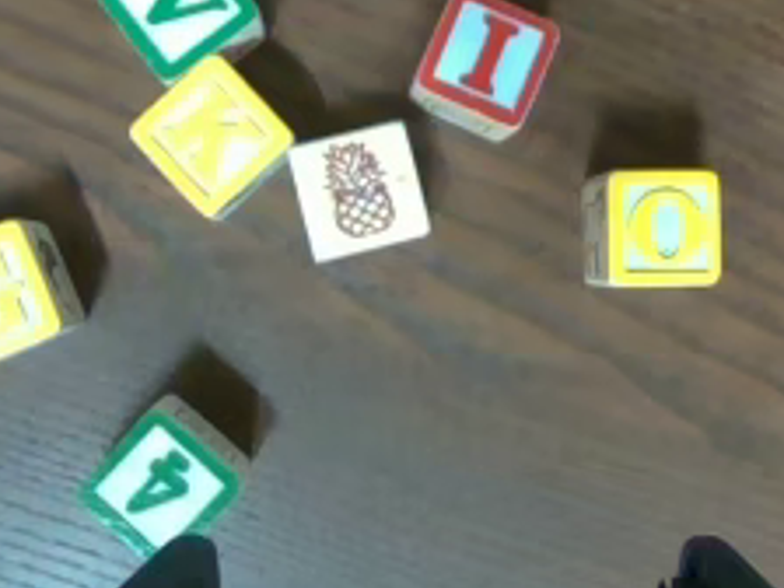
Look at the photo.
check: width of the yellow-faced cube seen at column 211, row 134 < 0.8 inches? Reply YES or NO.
NO
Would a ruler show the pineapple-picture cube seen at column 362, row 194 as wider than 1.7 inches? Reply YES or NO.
NO
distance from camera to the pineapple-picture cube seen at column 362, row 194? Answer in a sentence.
It's 11 inches away.
